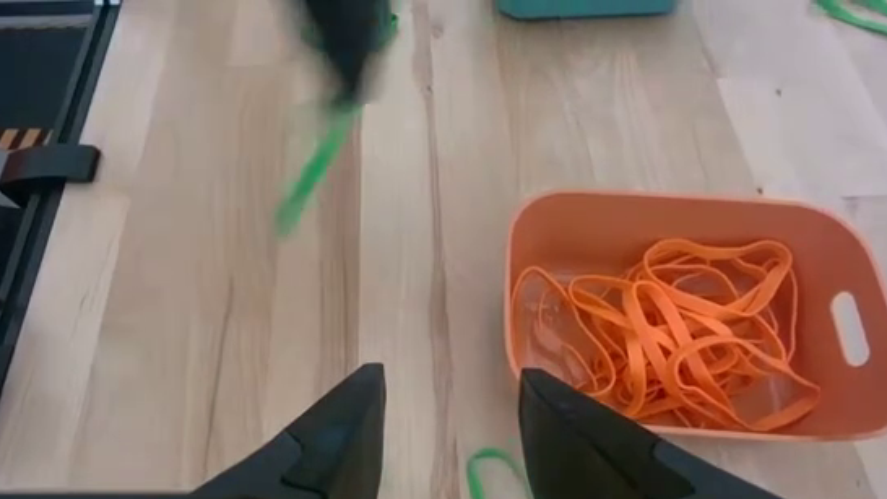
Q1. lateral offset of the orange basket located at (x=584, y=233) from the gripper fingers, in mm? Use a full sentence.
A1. To line the gripper up with the orange basket located at (x=584, y=233), it needs to move 75 mm to the right.

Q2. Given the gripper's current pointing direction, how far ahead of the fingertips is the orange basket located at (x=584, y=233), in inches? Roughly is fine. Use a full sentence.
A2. Projected onto the approach axis, the distance from the fingertips to the orange basket located at (x=584, y=233) comes to 6 in.

